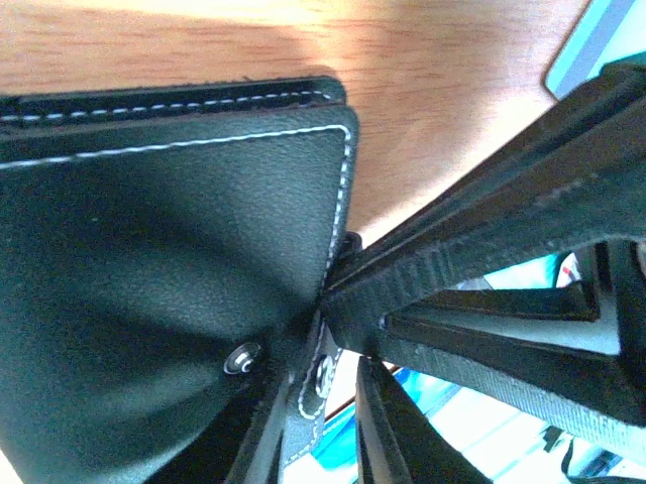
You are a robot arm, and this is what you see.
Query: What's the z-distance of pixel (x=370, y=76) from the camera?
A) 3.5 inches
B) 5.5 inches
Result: A
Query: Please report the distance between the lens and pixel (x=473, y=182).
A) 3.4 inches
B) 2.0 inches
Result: A
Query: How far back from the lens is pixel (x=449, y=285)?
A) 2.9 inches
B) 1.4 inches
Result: A
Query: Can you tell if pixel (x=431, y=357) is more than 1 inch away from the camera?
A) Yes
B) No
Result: A
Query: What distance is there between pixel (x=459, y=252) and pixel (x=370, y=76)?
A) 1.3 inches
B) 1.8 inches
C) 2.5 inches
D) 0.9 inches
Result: B
